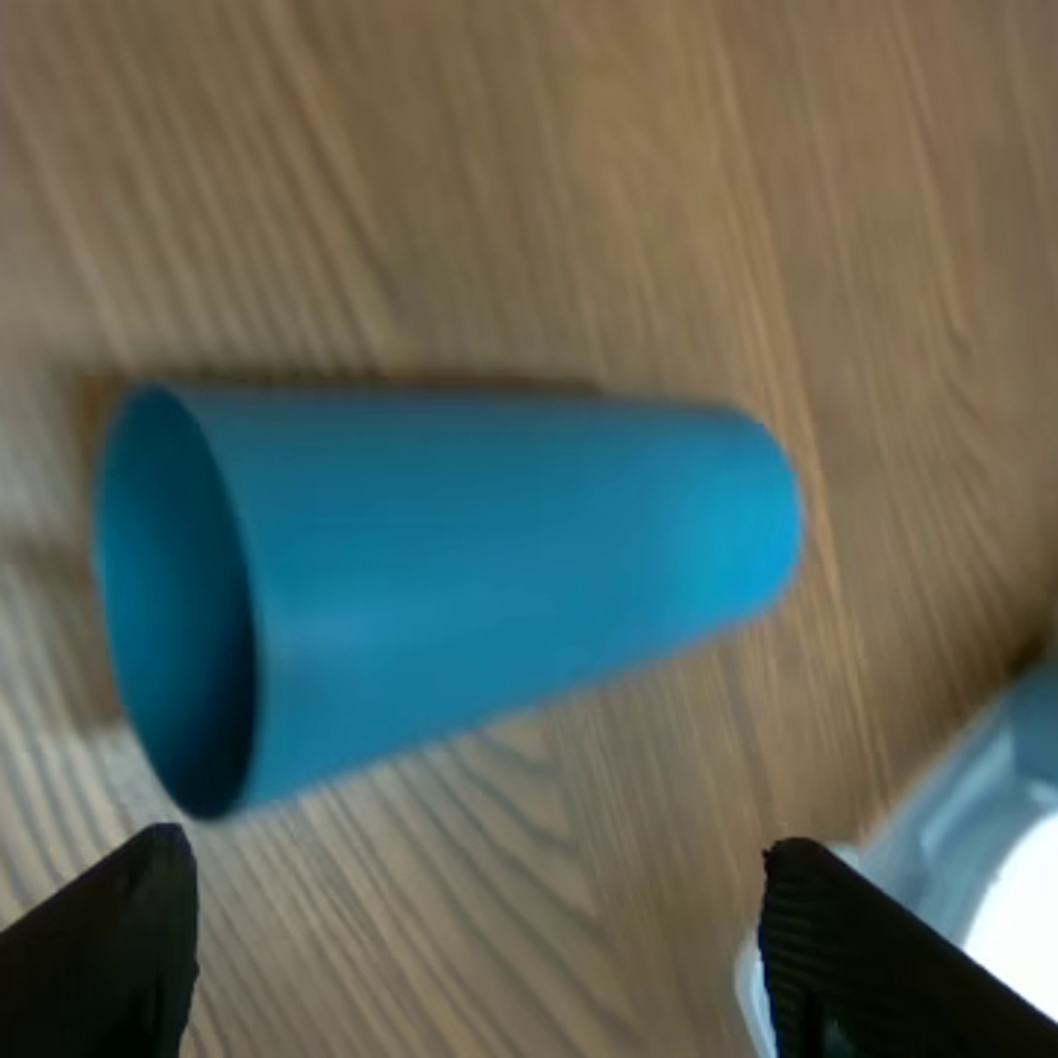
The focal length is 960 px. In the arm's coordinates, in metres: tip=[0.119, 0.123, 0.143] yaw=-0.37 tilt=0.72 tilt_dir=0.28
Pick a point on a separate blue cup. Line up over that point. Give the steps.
Separate blue cup: at (395, 559)
Going straight down, the gripper lands at: (110, 649)
Gap right in the picture ≈ 0.039 m
Gap up in the picture ≈ 0.023 m
Picture right, in the arm's axes = (cos(yaw), sin(yaw)) = (cos(-0.37), sin(-0.37)) = (0.932, -0.362)
Picture up, in the arm's axes = (-sin(yaw), cos(yaw)) = (0.362, 0.932)
Move = gap right × picture right + gap up × picture up = 0.039 × (0.932, -0.362) + 0.023 × (0.362, 0.932) = (0.045, 0.007) m
Target = tip + move = (0.119, 0.123) + (0.045, 0.007) = (0.164, 0.130) m
Length of the move = √(0.045² + 0.007²) = 0.046 m
Already lined up (within 0.02 m)? 0.046 ≥ 0.02, so no
